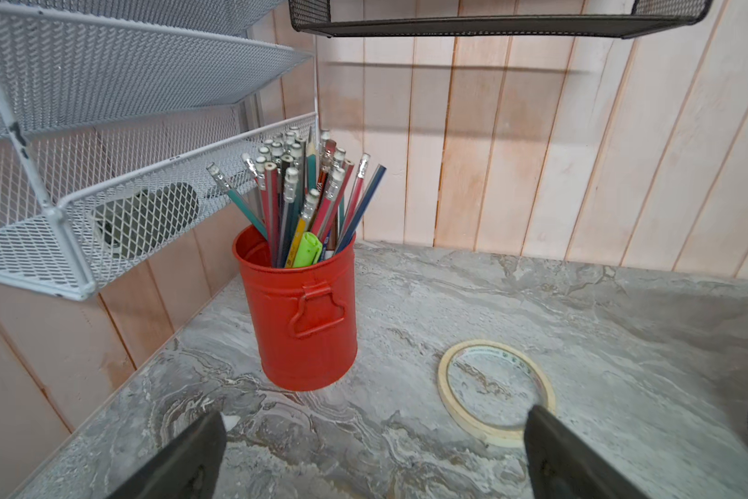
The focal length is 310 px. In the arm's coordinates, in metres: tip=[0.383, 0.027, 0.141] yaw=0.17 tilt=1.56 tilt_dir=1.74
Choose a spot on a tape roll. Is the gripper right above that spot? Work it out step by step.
Tape roll: at (506, 438)
Where the gripper would land: below the image
Gap right in the image ≈ 0.095 m
Gap up in the image ≈ 0.074 m
Image right, in the arm's axes = (cos(yaw), sin(yaw)) = (cos(0.17), sin(0.17)) = (0.986, 0.169)
Image up, in the arm's axes = (-sin(yaw), cos(yaw)) = (-0.169, 0.986)
Move = gap right · image right + gap up · image up = 0.095 · (0.986, 0.169) + 0.074 · (-0.169, 0.986) = (0.081, 0.089) m
New position = tip + move = (0.383, 0.027) + (0.081, 0.089) = (0.464, 0.116) m
Length of the move = √(0.081² + 0.089²) = 0.120 m
Lined up (within 0.02 m)? 0.120 ≥ 0.02, so no
